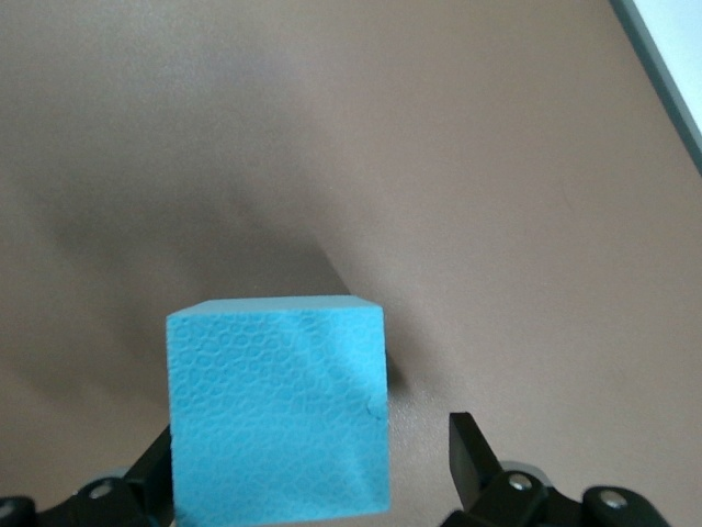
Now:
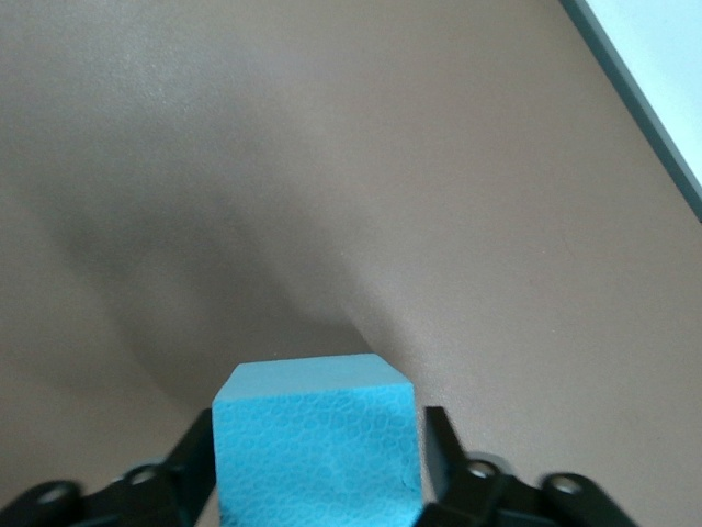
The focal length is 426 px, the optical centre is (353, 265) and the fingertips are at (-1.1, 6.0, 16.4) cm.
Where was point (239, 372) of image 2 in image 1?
[206, 303]
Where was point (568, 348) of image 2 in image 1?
[560, 302]
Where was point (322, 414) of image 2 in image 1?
[284, 334]
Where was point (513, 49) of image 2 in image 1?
out of view
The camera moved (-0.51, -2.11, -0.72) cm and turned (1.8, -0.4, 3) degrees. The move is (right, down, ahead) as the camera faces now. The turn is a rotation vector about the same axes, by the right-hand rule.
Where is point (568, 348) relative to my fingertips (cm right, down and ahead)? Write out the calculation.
In image 1: (560, 302)
Lens distortion: small
With the camera's turn undone = (560, 302) rotated by (-1.8, 0.4, -3) degrees = (566, 305)
Disparity in y = 305 - 348 = -43 px
Pixels from centre = 305 - 265 = 40 px
Depth = (focal length * move down - pixels from centre * move ahead) / disparity = (426 * (-2.11) - 40 * (-0.72)) / (-43) = (-898.86 - (-28.8)) / (-43) = -870.06 / (-43) = 20.2 cm
Right of the camera = (x - centre x) * depth / focal length = (568 - 353) * 20.2 / 426 = 10.2 cm
Down from the camera = (y - centre y) * depth / focal length = (348 - 265) * 20.2 / 426 = 3.9 cm
Offset = (right, down, depth) - fingertips = (10.2, 3.9, 20.2) - (-1.1, 6.0, 16.4) = (11.3, -2.1, 3.8) cm
Is that point where the fingertips would close? no
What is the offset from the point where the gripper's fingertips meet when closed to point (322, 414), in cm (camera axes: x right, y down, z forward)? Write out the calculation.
In image 1: (284, 334)
Lens distortion: small
With the camera's turn undone = (284, 334) rotated by (-1.8, 0.4, -3) degrees = (291, 351)
Disparity in y = 351 - 414 = -63 px
Pixels from centre = 351 - 265 = 86 px
Depth = (focal length * move down - pixels from centre * move ahead) / disparity = (426 * (-2.11) - 86 * (-0.72)) / (-63) = (-898.86 - (-61.92)) / (-63) = -836.94 / (-63) = 13.3 cm
Right of the camera = (x - centre x) * depth / focal length = (322 - 353) * 13.3 / 426 = -1.0 cm
Down from the camera = (y - centre y) * depth / focal length = (414 - 265) * 13.3 / 426 = 4.7 cm
Offset = (right, down, depth) - fingertips = (-1.0, 4.7, 13.3) - (-1.1, 6.0, 16.4) = (0.1, -1.3, -3.1) cm
Is that point where the fingertips would close? maybe
